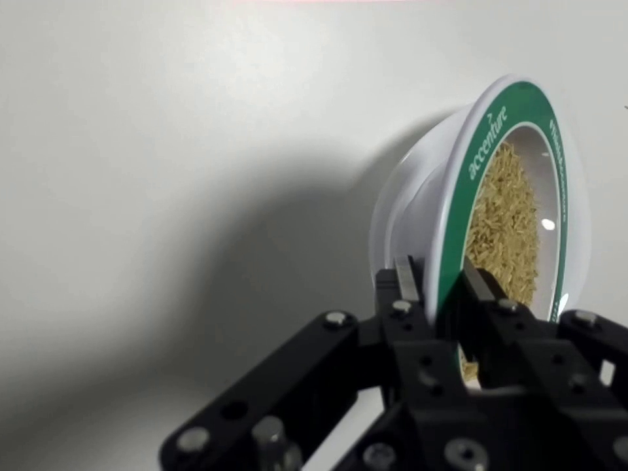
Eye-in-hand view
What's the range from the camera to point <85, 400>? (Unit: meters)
It's 0.250 meters away.

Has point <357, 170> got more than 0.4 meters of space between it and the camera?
nope

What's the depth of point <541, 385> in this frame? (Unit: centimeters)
Point <541, 385> sits about 8.7 centimeters away.

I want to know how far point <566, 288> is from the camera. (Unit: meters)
0.370 meters, roughly.

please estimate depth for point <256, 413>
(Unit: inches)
Roughly 3.5 inches from the viewpoint.

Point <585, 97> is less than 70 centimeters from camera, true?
yep

